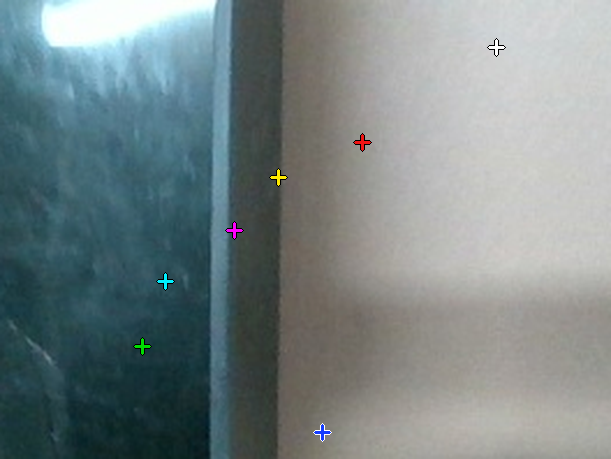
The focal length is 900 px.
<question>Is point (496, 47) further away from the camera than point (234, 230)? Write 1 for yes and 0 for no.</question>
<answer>1</answer>
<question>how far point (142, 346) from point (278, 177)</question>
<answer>Looks like 6.9 cm.</answer>
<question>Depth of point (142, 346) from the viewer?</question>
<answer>The camera is 27.9 cm from point (142, 346).</answer>
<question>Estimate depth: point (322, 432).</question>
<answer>It's 27.7 cm away.</answer>
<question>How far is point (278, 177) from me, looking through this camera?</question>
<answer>Around 26.5 cm.</answer>
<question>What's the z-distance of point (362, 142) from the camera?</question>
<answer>Estimated at 26.6 cm.</answer>
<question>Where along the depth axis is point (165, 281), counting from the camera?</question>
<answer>Looks like 27.5 cm.</answer>
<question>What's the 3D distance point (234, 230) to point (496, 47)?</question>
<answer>About 12.1 cm.</answer>
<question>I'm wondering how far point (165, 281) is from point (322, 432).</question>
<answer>My estimate is 6.7 cm.</answer>
